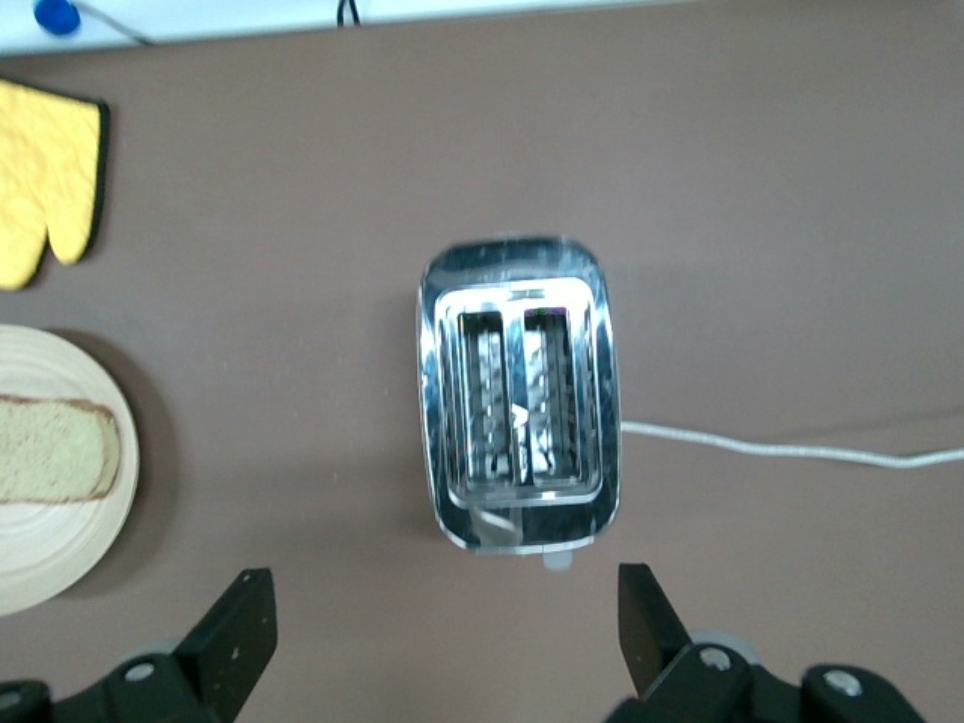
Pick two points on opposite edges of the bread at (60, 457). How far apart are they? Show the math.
True span ≈ 10.8 cm
Endpoints: (60, 399), (60, 502)
Span in the image = 502 − 399 = 103 px
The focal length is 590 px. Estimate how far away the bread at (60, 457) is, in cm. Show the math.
Distance = focal length × true span / span in the image = 590 × 10.8 / 103 = 61.9 cm
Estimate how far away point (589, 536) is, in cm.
45.5
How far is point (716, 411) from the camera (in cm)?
62.7
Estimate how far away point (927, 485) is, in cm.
62.0
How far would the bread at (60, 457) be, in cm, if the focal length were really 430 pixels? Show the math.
Distance = focal length × true span / span in the image = 430 × 10.8 / 103 = 45.1 cm
